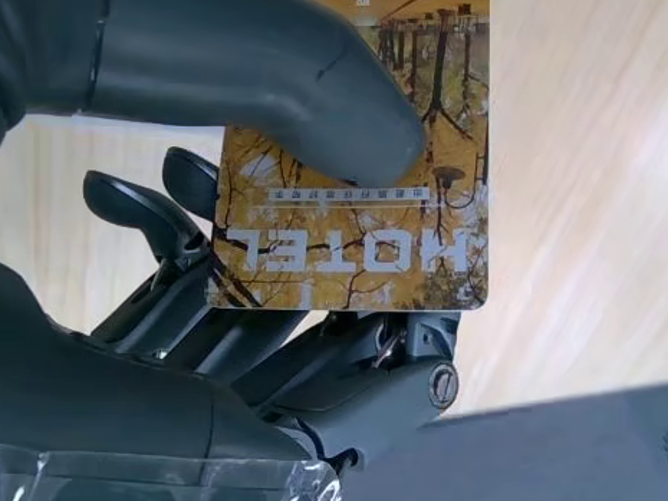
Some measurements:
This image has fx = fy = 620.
Which one is less deep in the scene, the spot at pixel (345, 236) or the spot at pixel (138, 272)? Answer in a sentence. -> Pretty sure it's the spot at pixel (345, 236).
How far back from the lens is the yellow-brown card printed HOTEL located at (421, 237)? (in cm) Tell me briefly. -> Approximately 11.7cm.
camera to the spot at pixel (657, 408) distance pls
(in cm) Tell me briefly. -> About 130.6cm.
Estimate how far the spot at pixel (563, 474) lies from the yellow-brown card printed HOTEL located at (421, 237) in the physical scene. (in cm) Tell me briefly. -> About 258.7cm.
